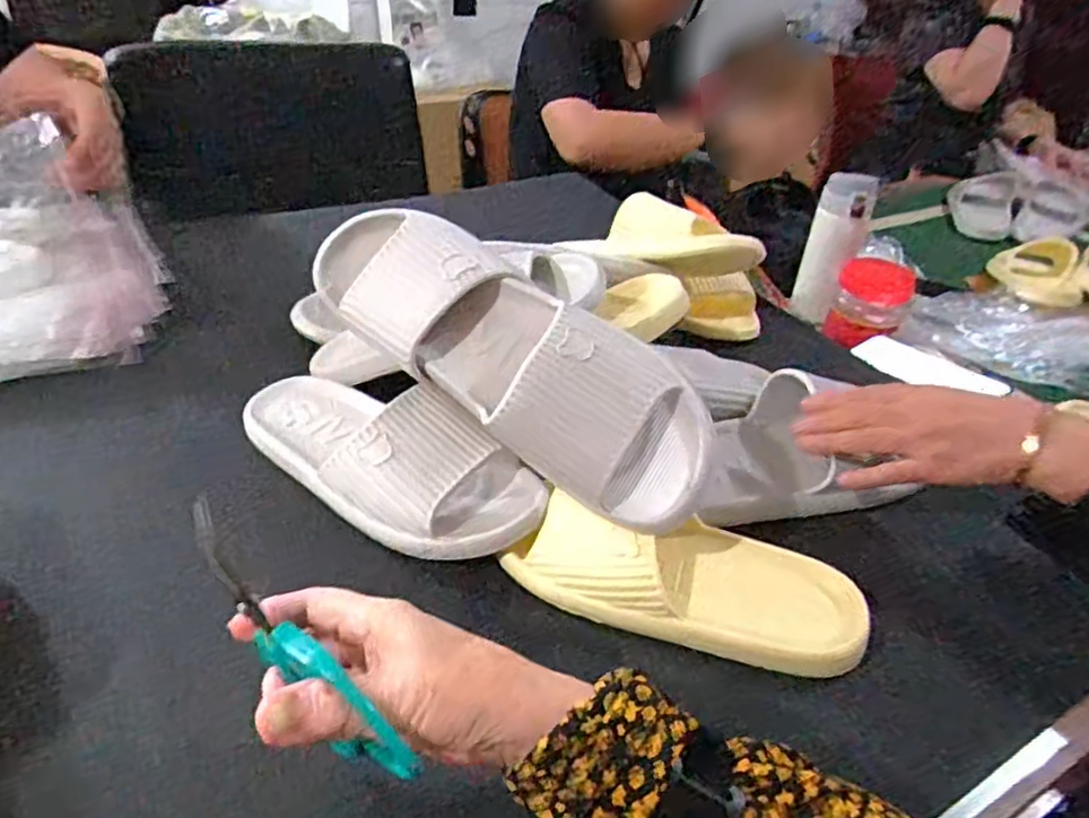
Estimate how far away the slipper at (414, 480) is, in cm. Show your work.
Edge pixels: (292, 376), (506, 547)
Physical size across the view ≈ 19.9 cm
Apparent size = √((506 − 292)² + (547 − 376)²) = 274 px
Focal length ≈ 720 px
Depth = focal length × physical size / apparent size = 720 × 19.9 / 274 = 52.3 cm
